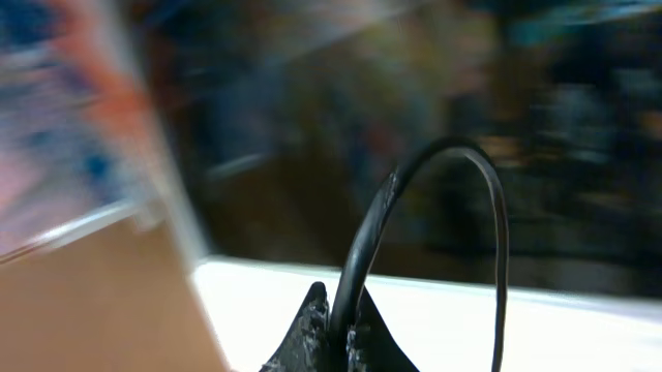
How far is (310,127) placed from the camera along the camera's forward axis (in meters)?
0.739

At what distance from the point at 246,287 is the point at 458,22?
79.2 centimetres

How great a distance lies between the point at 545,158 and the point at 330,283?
1.533 feet

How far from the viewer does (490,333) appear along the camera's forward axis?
516mm

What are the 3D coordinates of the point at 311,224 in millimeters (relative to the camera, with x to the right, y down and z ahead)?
(-38, 95, 795)

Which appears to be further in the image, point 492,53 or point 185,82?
point 185,82

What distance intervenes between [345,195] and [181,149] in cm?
58.4

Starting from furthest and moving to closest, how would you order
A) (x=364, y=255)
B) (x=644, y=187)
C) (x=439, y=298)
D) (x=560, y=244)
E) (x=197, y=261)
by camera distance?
(x=197, y=261)
(x=439, y=298)
(x=560, y=244)
(x=644, y=187)
(x=364, y=255)

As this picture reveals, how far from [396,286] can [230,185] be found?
21.07 inches

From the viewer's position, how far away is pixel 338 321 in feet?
0.236

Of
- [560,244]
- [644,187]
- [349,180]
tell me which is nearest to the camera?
[644,187]

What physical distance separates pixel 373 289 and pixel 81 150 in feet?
2.661

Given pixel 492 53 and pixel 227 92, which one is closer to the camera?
pixel 492 53

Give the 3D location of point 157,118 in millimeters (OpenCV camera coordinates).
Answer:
(-477, -186, 935)

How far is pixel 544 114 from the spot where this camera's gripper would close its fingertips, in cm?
51.5

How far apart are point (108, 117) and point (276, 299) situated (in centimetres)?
65.0

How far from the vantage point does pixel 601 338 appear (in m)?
0.427

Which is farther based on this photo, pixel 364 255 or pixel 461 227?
pixel 461 227

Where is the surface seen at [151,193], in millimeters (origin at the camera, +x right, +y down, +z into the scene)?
(-497, 26, 942)

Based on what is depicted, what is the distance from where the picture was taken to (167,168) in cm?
95.3

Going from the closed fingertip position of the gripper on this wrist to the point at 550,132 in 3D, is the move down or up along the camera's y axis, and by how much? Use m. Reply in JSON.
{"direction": "up", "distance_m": 0.110}

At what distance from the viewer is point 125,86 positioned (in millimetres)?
889

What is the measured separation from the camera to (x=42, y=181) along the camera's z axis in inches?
32.64

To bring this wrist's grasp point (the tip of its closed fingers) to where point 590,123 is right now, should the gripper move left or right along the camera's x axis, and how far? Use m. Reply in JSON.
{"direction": "right", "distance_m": 0.356}

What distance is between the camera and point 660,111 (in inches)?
16.28

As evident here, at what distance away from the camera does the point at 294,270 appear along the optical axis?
81.7 centimetres

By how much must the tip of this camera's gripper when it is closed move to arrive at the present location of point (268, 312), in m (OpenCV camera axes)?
(-0.156, 0.302, 0.786)
